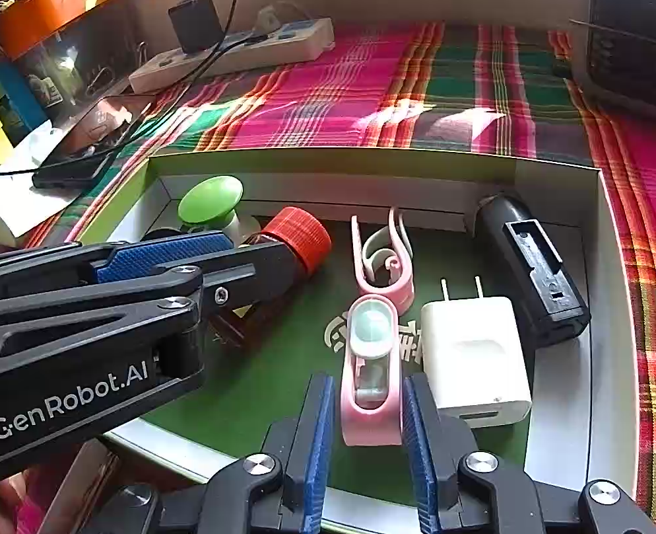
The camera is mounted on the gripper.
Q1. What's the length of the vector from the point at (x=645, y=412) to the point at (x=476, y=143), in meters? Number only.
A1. 0.175

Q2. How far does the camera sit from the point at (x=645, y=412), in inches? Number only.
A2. 4.2

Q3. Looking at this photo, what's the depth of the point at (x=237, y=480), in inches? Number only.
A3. 2.8

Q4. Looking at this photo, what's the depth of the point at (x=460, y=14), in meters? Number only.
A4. 0.384

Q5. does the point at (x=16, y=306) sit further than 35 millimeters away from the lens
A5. Yep

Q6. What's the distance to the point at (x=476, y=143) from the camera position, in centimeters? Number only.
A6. 22.4

